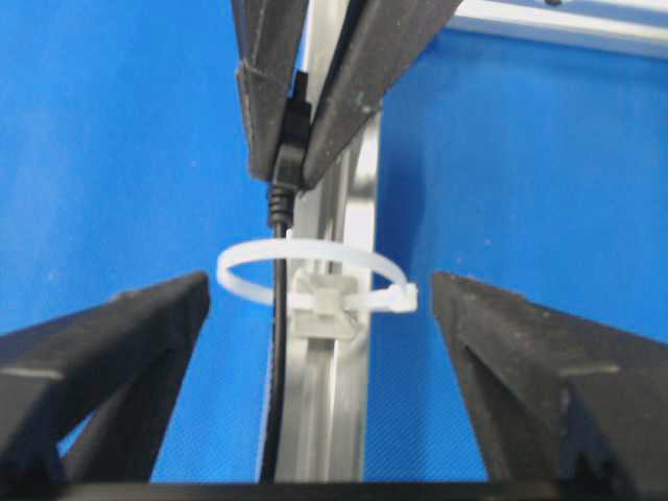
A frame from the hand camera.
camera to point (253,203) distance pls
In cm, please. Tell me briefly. From the lens, point (253,203) is about 25.4 centimeters away.
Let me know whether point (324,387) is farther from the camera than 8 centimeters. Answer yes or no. Yes.
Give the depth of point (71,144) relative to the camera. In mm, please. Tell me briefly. Point (71,144) sits 256 millimeters from the camera.
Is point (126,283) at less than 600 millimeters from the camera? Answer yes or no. Yes.
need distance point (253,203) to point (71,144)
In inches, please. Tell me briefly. The 3D distance between point (253,203) and point (71,144) comes to 2.9 inches.
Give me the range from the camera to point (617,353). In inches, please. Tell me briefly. From the lens, point (617,353) is about 3.9 inches away.
